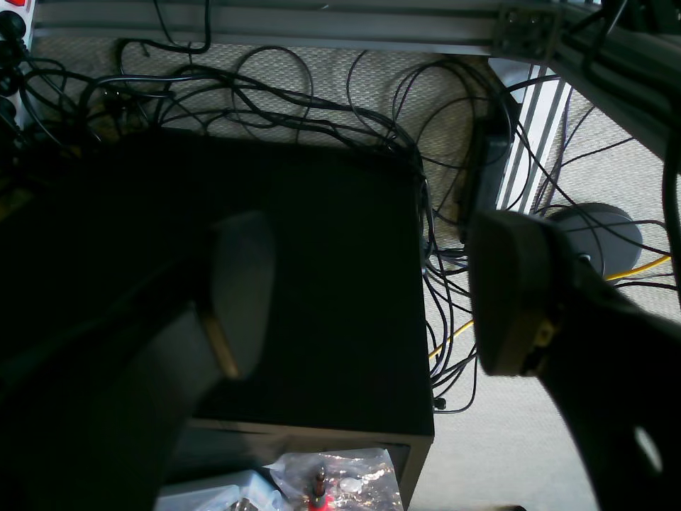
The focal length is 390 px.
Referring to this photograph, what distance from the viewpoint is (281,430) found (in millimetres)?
285

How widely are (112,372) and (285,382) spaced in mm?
251

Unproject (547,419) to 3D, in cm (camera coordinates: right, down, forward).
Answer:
(61.0, 48.5, 107.0)

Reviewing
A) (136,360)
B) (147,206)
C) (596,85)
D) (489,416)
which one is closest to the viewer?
(136,360)

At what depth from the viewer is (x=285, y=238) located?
44.7 centimetres

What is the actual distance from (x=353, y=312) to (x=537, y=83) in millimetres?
436

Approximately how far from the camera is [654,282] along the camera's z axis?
2.362 ft

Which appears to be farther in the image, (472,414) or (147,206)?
(472,414)

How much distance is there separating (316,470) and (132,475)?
0.281 metres

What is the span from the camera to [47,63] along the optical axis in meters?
0.634

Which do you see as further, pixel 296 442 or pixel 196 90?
pixel 196 90

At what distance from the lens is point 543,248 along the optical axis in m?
0.078

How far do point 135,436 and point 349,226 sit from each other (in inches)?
16.18

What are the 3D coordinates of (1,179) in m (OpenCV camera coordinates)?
(-0.529, -0.119, 0.659)

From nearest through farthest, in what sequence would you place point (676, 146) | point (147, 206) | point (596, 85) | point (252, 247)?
point (252, 247), point (676, 146), point (596, 85), point (147, 206)

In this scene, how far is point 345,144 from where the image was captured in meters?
0.657

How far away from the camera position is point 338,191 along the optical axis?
54.1 centimetres

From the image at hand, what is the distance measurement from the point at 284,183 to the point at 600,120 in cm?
50.6

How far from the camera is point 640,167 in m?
0.607

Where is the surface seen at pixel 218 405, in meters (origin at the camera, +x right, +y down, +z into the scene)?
(-0.087, 0.109, 0.289)

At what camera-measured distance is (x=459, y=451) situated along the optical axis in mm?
1238

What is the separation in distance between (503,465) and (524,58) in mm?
1295

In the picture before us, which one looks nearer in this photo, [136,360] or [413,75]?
[136,360]
